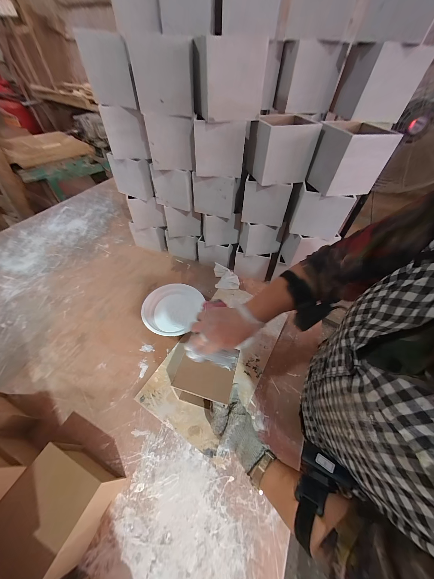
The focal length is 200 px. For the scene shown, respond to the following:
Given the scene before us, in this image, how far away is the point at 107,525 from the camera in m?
0.338

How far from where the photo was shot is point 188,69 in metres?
0.411

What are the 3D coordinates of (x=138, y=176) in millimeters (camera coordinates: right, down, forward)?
(-222, -321, 561)

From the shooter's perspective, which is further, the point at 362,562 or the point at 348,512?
the point at 348,512

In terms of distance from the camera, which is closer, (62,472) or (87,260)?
(62,472)

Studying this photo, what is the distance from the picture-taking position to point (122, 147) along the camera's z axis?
53.4 centimetres

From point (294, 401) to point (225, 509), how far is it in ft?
0.784

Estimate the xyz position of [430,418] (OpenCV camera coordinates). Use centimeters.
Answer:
(15.4, 9.3, 14.3)

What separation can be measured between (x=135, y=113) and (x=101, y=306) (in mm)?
521

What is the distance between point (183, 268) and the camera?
0.745m

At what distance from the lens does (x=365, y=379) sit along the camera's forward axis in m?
0.196

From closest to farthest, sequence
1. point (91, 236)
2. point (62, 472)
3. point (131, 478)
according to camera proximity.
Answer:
point (62, 472) < point (131, 478) < point (91, 236)

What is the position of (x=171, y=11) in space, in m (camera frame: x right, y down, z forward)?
(-0.123, -0.754, 0.538)

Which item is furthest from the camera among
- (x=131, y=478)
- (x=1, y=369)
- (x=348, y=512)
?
(x=1, y=369)

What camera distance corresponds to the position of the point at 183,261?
772mm

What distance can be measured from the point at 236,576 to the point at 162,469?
0.604ft

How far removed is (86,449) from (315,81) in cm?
91.3

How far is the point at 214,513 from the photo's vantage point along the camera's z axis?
1.149ft

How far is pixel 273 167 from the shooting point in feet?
1.431

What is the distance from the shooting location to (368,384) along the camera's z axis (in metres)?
0.191

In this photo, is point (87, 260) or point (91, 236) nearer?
point (87, 260)

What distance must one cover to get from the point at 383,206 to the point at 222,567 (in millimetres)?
1710

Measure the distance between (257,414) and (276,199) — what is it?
0.511 meters
